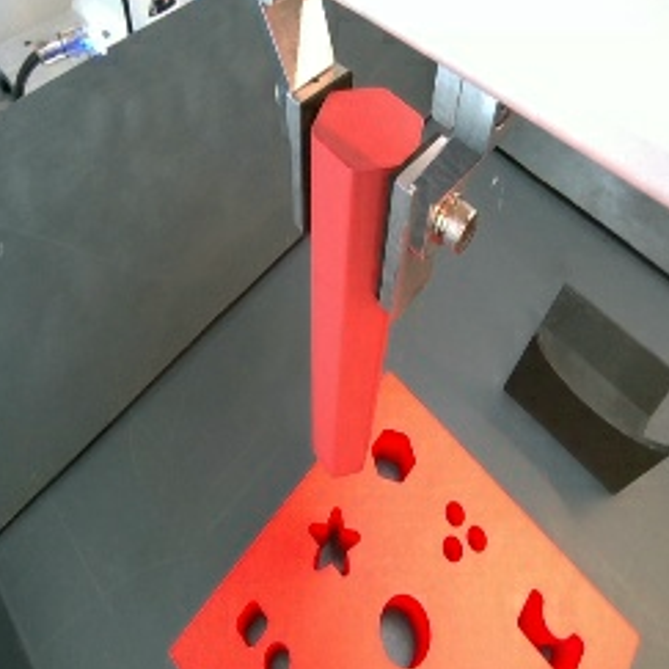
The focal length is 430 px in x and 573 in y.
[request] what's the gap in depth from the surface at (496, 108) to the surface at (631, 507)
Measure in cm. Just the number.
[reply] 28.9
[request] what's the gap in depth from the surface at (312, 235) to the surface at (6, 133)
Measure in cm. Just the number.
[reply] 15.4
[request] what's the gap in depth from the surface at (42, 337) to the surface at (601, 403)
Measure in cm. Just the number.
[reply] 8.2
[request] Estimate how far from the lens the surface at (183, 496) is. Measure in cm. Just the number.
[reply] 37.3
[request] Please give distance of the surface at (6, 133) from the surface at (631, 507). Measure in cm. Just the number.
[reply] 55.4
